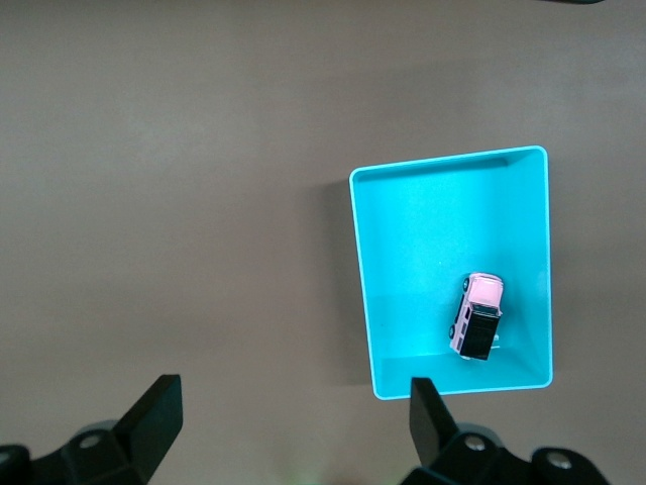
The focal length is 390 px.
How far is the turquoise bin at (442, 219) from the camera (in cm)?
53.7
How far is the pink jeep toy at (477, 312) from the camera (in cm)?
56.9
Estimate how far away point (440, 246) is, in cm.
59.2
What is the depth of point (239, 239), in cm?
61.4
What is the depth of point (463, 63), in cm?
54.3
